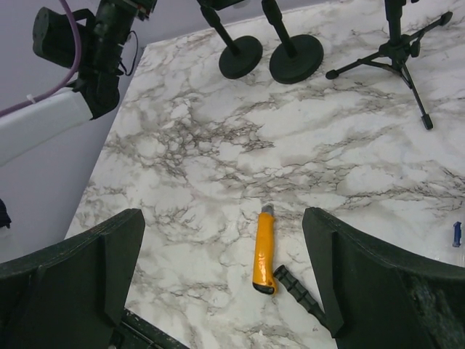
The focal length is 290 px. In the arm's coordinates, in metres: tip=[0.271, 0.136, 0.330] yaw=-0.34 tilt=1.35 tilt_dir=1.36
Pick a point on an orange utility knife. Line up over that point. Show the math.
Orange utility knife: at (264, 250)
Where the gripper would land: (343, 274)
Gap right in the picture: about -0.110 m
Gap up in the picture: about 0.041 m
Picture right, in the arm's axes = (cos(yaw), sin(yaw)) = (cos(-0.34), sin(-0.34)) = (0.943, -0.333)
Picture up, in the arm's axes = (-sin(yaw), cos(yaw)) = (0.333, 0.943)
Move = gap right * picture right + gap up * picture up = -0.110 * (0.943, -0.333) + 0.041 * (0.333, 0.943) = (-0.090, 0.075) m
Target = tip + move = (0.271, 0.136) + (-0.090, 0.075) = (0.181, 0.211) m
Distance to move = sqrt((-0.090)^2 + 0.075^2) = 0.117 m
Lined up already (within 0.02 m)? 0.117 >= 0.02, so no
